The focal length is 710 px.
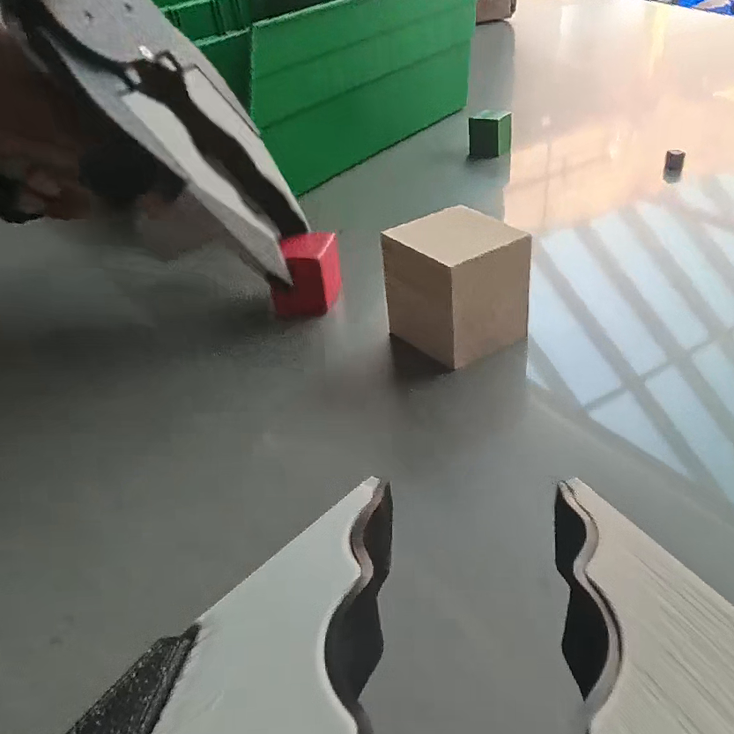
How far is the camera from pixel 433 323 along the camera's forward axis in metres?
0.349

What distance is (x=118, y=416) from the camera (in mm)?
343

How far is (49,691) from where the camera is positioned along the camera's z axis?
0.712 feet

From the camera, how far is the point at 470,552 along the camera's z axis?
0.246 meters

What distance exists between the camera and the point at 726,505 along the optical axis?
0.819ft

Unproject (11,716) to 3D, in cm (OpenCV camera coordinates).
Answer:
(-10.5, 10.5, 21.0)

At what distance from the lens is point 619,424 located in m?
0.300

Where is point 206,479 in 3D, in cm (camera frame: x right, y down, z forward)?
(-6.2, 4.9, 29.8)

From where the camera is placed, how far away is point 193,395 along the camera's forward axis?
1.157 ft

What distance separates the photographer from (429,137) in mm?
650

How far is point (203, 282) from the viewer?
45.2 centimetres
